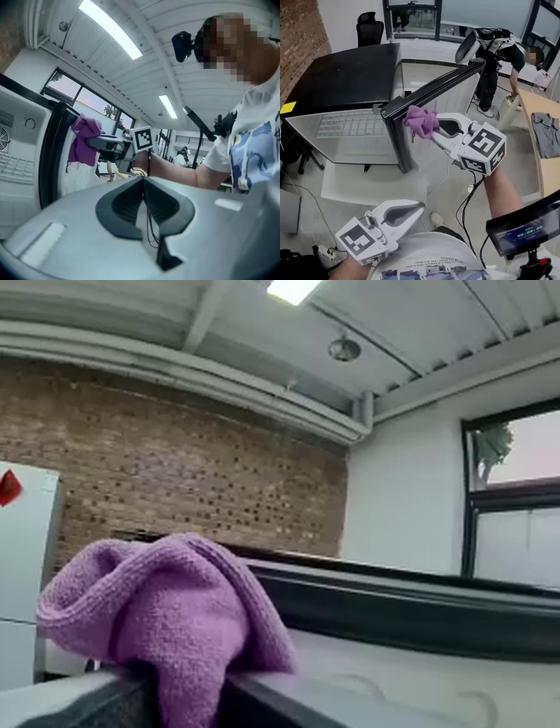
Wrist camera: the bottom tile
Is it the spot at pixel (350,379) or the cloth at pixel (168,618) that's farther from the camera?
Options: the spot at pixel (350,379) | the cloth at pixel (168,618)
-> the spot at pixel (350,379)
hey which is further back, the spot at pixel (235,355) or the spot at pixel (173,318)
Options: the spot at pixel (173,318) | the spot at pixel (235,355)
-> the spot at pixel (235,355)
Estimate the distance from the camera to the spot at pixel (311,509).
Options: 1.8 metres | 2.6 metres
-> 2.6 metres
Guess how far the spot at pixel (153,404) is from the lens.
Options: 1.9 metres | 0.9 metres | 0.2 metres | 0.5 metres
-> 1.9 metres
